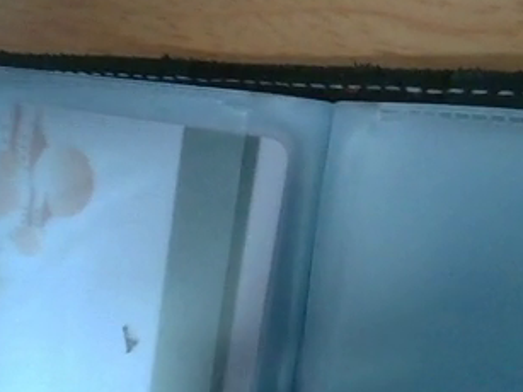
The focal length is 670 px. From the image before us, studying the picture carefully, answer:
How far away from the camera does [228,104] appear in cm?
10.5

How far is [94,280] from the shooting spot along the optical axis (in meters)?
0.113

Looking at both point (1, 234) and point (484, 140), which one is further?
point (1, 234)

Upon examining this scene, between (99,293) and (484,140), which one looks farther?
(99,293)

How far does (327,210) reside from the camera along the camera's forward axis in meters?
0.100

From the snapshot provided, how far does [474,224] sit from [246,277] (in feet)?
0.109

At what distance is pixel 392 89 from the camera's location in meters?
0.103

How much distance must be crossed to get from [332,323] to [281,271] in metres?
0.011

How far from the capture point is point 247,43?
0.372 feet

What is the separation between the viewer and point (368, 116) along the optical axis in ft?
0.323

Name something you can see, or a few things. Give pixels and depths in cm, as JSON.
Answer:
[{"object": "whitish credit card", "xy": [82, 292], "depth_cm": 11.4}]

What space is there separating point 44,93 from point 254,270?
0.049 m

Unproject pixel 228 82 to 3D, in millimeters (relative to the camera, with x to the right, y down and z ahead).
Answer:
(-6, -19, 114)

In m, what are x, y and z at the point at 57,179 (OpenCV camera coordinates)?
(-0.036, -0.003, 0.115)

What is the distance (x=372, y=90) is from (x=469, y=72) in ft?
0.044

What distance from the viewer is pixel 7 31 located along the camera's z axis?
132 mm

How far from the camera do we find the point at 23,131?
0.117 meters
